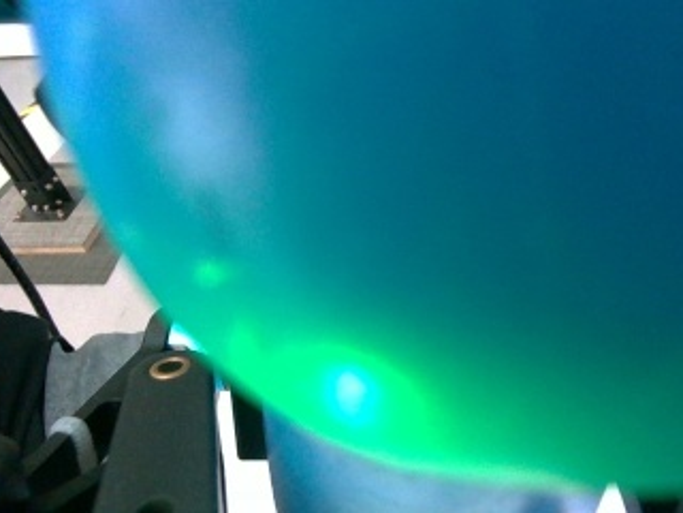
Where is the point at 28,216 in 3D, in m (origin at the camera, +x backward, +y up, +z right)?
(-1.415, 0.120, -0.949)

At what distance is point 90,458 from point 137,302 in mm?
1196

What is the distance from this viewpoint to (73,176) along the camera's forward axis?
5.109 ft

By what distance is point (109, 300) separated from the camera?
46.60 inches

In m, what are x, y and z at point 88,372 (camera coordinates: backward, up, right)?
(-0.340, -0.085, -0.184)

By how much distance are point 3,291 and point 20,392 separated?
1163 mm

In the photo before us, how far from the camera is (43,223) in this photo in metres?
1.388

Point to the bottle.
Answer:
(494, 214)

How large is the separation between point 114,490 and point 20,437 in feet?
1.009

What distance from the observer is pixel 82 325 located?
3.716 feet

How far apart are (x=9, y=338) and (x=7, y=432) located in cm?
8.5

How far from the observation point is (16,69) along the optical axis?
7.502 ft

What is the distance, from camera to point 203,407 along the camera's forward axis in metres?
0.069

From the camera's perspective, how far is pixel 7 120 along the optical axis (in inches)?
51.63

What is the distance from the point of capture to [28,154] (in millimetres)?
1368
